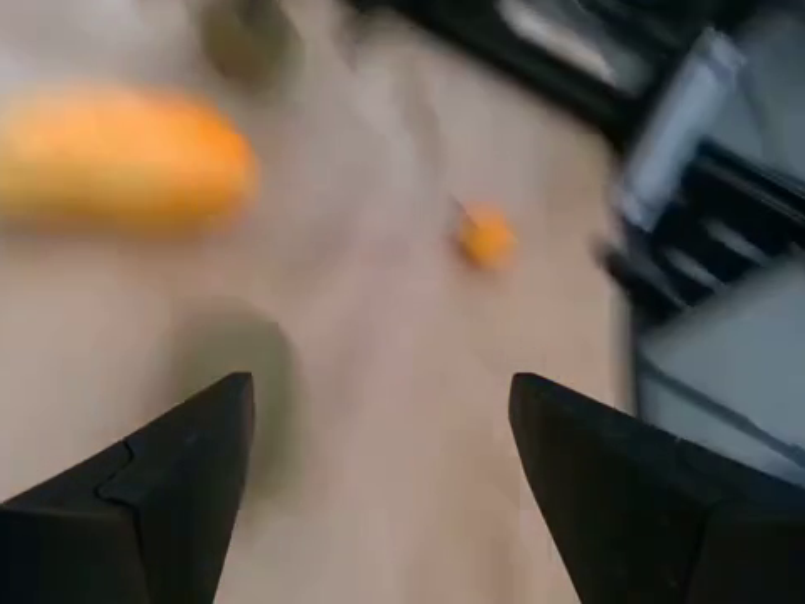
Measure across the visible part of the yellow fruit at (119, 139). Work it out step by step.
Physical span ~ 6.0 cm
Endpoints: (112, 226), (124, 89)
Span in the image = sqrt((124 - 112)**2 + (226 - 89)**2) = 138 px
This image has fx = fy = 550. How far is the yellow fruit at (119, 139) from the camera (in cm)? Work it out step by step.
Depth = focal length * physical span / span in the image = 550 * 6.0 / 138 = 23.9 cm
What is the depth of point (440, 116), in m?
0.407
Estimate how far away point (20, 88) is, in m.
0.274
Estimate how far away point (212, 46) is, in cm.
34.2
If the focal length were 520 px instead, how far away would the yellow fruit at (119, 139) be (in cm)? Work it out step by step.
Depth = focal length * physical span / span in the image = 520 * 6.0 / 138 = 22.6 cm
